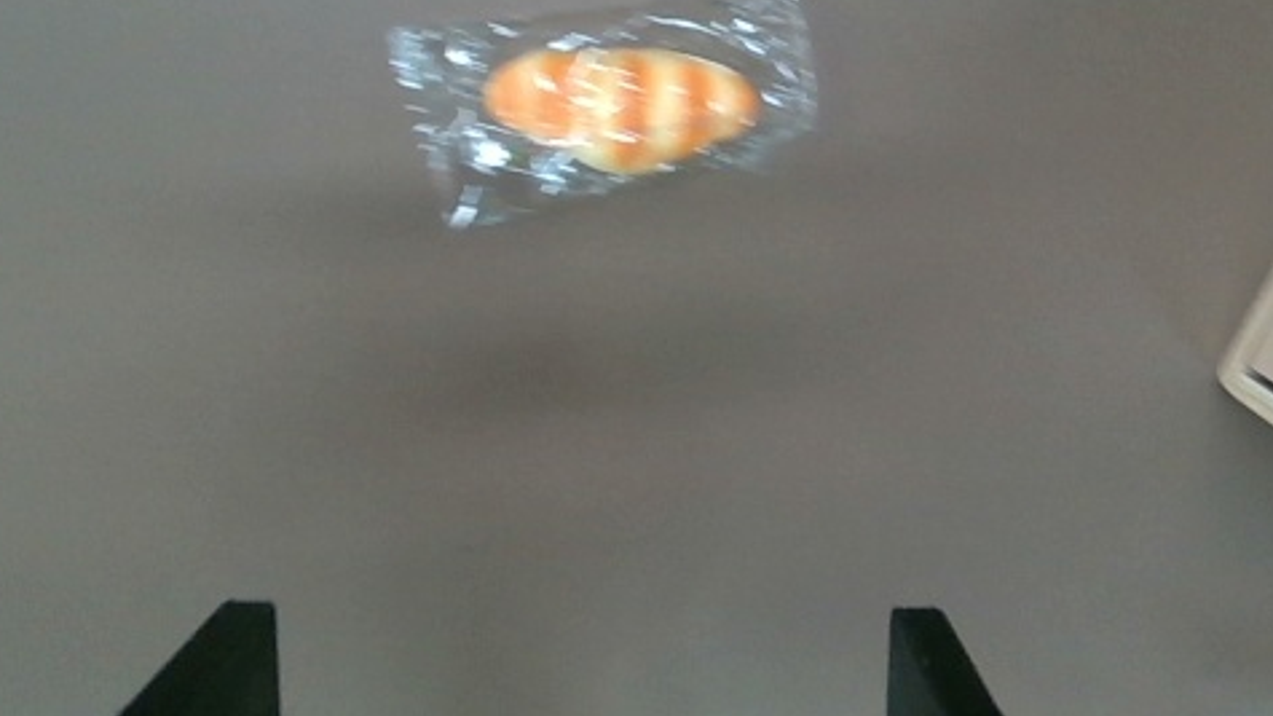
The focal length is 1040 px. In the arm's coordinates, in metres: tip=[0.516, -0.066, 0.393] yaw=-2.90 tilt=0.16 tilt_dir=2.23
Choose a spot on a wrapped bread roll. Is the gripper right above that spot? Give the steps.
Wrapped bread roll: at (609, 103)
Spot straight below the gripper: (575, 126)
Gap right in the picture ≈ 0.017 m
Gap up in the picture ≈ 0.011 m
Picture right, in the arm's axes = (cos(yaw), sin(yaw)) = (cos(-2.90), sin(-2.90)) = (-0.971, -0.239)
Picture up, in the arm's axes = (-sin(yaw), cos(yaw)) = (0.239, -0.971)
Move = gap right × picture right + gap up × picture up = 0.017 × (-0.971, -0.239) + 0.011 × (0.239, -0.971) = (-0.014, -0.015) m
New position = tip + move = (0.516, -0.066) + (-0.014, -0.015) = (0.502, -0.081) m
Length of the move = √((-0.014)² + (-0.015)²) = 0.021 m
Lined up (within 0.02 m)? 0.021 ≥ 0.02, so no
